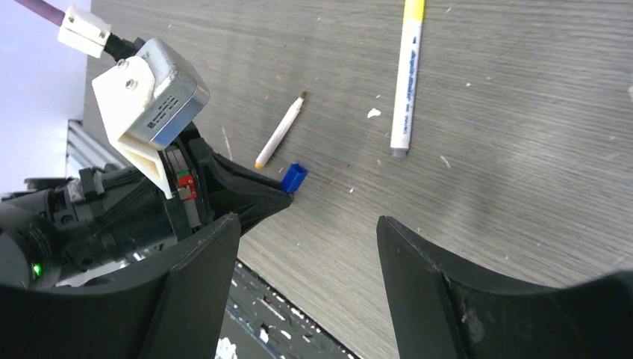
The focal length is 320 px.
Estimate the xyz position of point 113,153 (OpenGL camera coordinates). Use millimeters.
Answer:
(-329, 49, -531)

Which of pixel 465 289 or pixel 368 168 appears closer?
pixel 465 289

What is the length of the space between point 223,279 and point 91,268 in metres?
0.125

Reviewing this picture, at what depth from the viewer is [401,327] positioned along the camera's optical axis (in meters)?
0.112

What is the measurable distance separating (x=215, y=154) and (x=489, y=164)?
18.9 cm

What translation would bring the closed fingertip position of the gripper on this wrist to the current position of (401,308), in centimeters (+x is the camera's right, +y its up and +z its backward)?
(3.4, -2.5, 3.7)

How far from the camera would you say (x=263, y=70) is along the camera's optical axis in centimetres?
31.3

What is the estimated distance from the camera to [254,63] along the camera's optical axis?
32.0cm

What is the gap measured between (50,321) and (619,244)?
0.760 ft

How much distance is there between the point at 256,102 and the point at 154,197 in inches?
6.10

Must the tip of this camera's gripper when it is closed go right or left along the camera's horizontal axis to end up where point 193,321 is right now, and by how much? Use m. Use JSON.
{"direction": "left", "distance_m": 0.033}

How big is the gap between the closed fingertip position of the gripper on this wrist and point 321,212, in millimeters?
133

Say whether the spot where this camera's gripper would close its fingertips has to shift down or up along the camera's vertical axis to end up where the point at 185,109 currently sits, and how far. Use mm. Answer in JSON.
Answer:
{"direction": "up", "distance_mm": 55}

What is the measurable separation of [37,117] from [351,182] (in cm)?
67.4

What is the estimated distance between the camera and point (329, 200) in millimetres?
276

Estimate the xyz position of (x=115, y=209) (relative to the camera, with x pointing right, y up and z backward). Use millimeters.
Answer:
(-121, -16, -197)

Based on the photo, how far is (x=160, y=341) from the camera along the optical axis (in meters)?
0.075

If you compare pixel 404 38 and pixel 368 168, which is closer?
pixel 404 38

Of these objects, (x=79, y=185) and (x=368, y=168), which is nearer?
(x=79, y=185)

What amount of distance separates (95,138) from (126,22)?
8.73 inches

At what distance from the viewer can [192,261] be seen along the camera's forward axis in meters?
0.094

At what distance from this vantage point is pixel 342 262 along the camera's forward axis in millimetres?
271

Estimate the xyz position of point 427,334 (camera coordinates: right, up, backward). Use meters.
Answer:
(0.031, -0.041, -0.088)

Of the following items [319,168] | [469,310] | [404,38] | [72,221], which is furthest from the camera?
[319,168]

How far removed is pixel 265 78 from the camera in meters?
0.311

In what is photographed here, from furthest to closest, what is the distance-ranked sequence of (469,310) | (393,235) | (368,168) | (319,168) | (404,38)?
1. (319,168)
2. (368,168)
3. (404,38)
4. (393,235)
5. (469,310)

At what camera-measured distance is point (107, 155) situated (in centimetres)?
54.8
